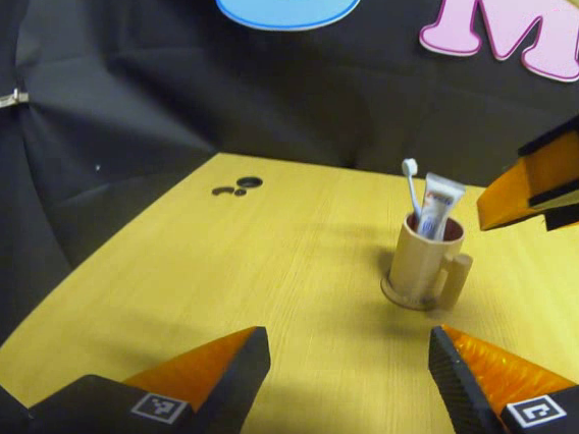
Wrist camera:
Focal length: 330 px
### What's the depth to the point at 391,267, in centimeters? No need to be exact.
40 cm

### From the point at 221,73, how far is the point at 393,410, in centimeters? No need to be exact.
68 cm

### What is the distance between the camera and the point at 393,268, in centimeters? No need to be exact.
39 cm

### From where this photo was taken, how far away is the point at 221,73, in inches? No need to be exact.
23 in

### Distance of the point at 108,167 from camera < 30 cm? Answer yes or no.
No

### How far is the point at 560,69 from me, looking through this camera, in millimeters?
401 mm

